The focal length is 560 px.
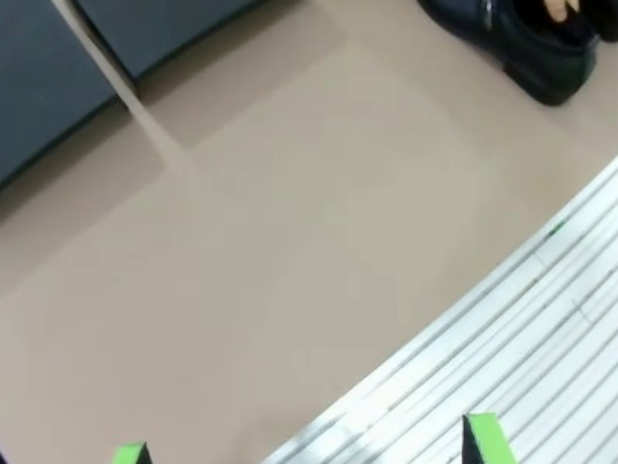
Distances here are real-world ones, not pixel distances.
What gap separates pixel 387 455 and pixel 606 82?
0.50 metres

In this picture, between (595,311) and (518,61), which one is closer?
(518,61)

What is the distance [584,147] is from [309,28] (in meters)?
0.32

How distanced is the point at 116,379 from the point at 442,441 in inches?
14.36

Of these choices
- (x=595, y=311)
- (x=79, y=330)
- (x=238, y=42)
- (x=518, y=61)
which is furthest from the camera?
(x=595, y=311)

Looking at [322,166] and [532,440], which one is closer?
[322,166]

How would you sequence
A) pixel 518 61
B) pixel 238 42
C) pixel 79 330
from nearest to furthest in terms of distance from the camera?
pixel 79 330 < pixel 518 61 < pixel 238 42

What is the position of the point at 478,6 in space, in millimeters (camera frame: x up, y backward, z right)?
(236, -538, 175)

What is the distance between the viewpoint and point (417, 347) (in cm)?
62.8

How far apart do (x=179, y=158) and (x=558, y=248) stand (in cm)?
46.5

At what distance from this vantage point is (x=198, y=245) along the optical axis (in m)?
0.52

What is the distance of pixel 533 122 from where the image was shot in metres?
0.56

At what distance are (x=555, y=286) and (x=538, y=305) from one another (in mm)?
34

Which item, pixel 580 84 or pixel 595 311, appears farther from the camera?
pixel 595 311

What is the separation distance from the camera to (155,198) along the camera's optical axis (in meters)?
0.54

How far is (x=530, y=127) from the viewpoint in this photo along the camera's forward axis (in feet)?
1.84

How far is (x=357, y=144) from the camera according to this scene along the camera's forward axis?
21.71 inches

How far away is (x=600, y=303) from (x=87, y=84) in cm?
63.8

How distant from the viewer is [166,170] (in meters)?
0.54

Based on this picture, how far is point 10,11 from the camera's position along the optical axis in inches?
19.22

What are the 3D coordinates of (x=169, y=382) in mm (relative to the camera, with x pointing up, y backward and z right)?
(-135, -484, -127)

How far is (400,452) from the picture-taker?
0.59 m

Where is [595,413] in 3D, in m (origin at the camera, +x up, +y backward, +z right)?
(-0.216, -0.604, 0.354)
